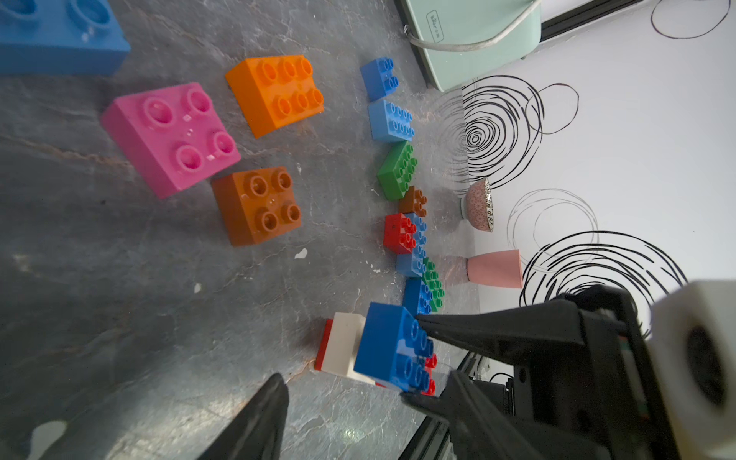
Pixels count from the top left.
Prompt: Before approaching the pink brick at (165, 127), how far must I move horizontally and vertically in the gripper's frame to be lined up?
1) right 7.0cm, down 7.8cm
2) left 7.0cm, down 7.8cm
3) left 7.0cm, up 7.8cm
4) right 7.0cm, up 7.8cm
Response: 3

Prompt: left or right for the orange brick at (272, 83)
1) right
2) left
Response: 2

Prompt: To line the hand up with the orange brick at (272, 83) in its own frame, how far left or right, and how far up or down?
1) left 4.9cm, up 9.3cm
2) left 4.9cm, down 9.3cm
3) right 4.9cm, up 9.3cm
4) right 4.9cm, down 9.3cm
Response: 1

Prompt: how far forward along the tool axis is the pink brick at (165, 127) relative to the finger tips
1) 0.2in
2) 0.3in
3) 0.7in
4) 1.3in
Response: 4

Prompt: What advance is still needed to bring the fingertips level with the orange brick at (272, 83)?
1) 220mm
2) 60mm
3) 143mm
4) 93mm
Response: 4

